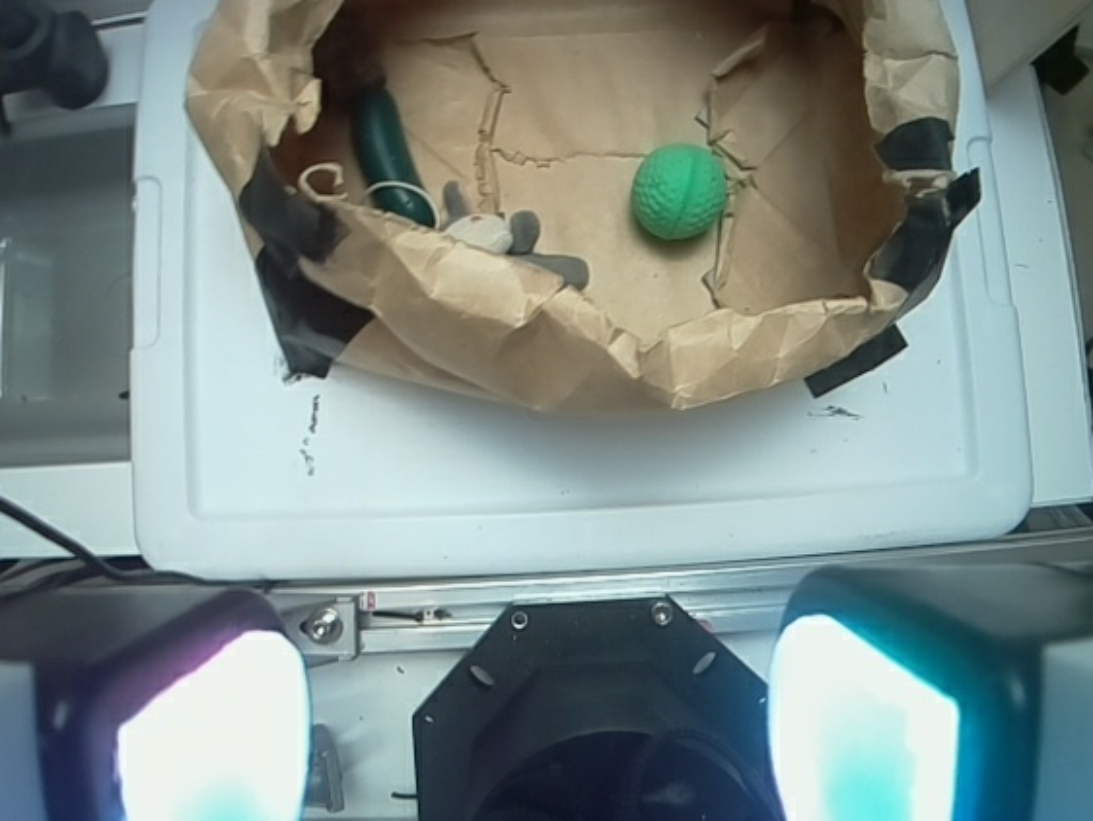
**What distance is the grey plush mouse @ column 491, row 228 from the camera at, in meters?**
0.265 meters

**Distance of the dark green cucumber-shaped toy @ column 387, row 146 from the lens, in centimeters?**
29.4 centimeters

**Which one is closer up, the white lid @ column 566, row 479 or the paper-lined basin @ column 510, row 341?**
the paper-lined basin

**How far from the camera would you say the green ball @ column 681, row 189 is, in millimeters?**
265 millimeters

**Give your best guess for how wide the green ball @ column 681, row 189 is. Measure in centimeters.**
4.0 centimeters

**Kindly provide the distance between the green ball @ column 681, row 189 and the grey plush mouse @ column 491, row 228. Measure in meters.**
0.081 meters

